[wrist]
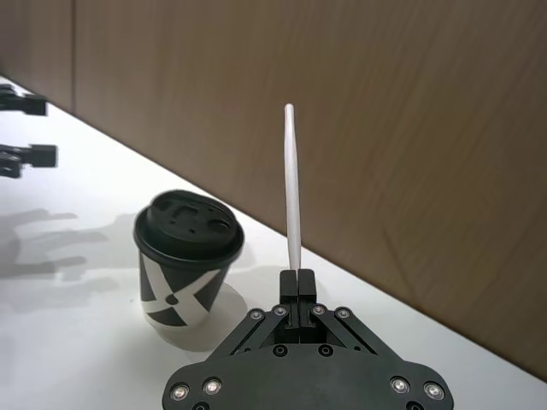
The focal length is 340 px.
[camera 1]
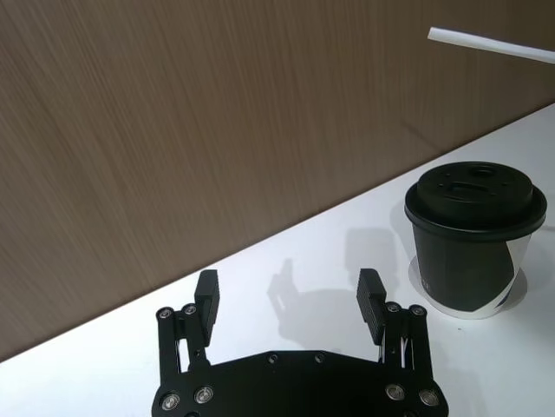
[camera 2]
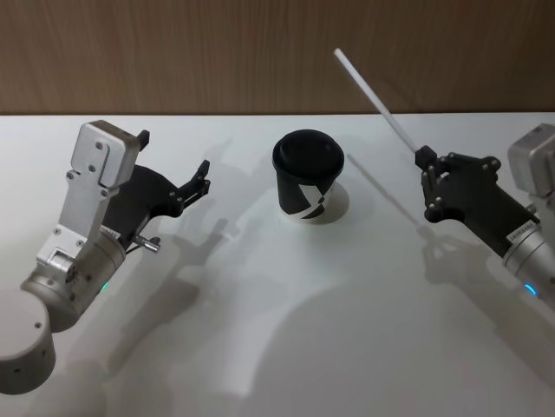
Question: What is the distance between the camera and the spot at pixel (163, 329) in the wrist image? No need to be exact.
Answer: 29 cm.

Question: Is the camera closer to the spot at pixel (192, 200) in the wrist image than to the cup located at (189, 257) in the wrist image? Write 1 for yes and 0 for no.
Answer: 0

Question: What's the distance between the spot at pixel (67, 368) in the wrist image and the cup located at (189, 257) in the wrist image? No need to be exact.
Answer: 12 cm.

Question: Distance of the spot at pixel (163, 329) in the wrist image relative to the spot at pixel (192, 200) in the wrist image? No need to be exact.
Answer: 12 cm.

